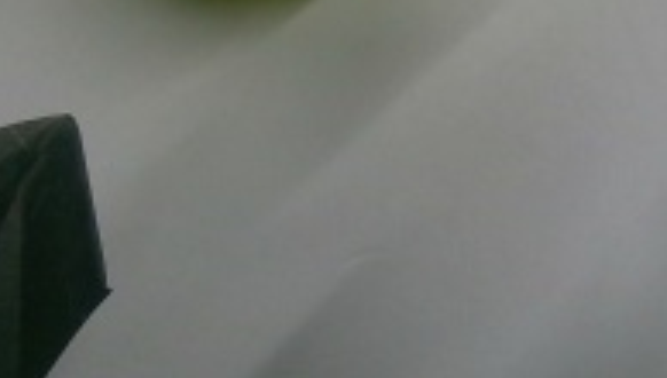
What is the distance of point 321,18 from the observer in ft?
0.491

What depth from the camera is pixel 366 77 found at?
143 millimetres

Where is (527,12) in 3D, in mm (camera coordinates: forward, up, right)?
(147, 36, 40)

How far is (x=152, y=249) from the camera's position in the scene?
13.1 centimetres

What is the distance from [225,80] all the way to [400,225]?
44mm

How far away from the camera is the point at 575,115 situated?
0.137 m

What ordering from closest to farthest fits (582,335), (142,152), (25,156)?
(25,156) → (582,335) → (142,152)

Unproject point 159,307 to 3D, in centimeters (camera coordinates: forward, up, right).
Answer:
(12.6, -1.9, -2.8)

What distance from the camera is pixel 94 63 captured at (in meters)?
0.148

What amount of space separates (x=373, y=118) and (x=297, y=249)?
2.9cm

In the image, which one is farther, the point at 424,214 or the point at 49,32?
the point at 49,32

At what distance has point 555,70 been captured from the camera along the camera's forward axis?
0.463 feet

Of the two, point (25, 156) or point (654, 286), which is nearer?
point (25, 156)

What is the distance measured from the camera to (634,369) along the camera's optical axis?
11.6 centimetres

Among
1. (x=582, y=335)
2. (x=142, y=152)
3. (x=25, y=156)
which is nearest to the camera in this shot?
(x=25, y=156)

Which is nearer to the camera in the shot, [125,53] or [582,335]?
[582,335]

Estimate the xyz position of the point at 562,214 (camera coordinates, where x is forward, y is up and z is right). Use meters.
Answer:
(0.128, -0.005, 0.041)

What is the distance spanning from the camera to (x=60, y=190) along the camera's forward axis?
8.6cm

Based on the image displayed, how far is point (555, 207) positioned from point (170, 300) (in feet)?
0.222

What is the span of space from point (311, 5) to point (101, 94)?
0.143 feet

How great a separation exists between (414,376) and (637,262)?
0.142 feet

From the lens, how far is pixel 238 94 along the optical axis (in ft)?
0.469
